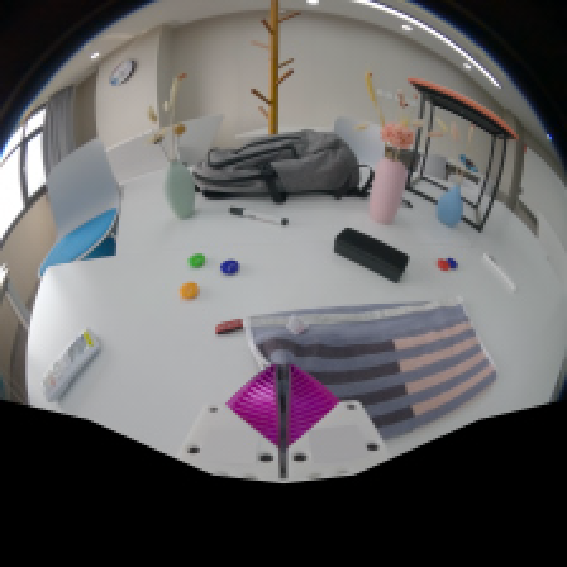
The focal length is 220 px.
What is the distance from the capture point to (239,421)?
0.09 meters

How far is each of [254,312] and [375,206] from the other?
369mm

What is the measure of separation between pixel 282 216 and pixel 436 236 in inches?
15.66

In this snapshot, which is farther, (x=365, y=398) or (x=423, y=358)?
(x=423, y=358)

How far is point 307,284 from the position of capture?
1.089 ft

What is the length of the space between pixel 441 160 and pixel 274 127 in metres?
2.07

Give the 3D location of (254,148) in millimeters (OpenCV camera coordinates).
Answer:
(-78, -358, 509)

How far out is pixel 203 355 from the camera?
244 mm

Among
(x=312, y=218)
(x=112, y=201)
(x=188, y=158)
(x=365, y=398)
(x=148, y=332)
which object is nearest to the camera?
(x=365, y=398)

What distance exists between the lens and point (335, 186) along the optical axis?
53.6cm

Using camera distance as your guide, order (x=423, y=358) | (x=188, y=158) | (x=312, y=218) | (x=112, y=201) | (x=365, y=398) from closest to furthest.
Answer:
(x=365, y=398) → (x=423, y=358) → (x=312, y=218) → (x=112, y=201) → (x=188, y=158)

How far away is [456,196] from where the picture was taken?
44.3 cm

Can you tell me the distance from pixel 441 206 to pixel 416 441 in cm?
60.7

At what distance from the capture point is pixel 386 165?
15.20 inches

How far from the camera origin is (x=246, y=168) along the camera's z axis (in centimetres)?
49.1

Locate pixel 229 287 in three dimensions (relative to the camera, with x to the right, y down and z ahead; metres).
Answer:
(-0.082, 0.007, 0.326)

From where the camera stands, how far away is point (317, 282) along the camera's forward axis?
1.104ft

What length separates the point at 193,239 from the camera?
0.42 meters

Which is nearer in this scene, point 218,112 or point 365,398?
point 365,398

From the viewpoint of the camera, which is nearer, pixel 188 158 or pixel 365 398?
pixel 365 398

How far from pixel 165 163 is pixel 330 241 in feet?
4.41

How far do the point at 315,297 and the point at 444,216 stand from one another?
50.5cm

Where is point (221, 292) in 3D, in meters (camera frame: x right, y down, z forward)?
(-0.092, 0.014, 0.319)
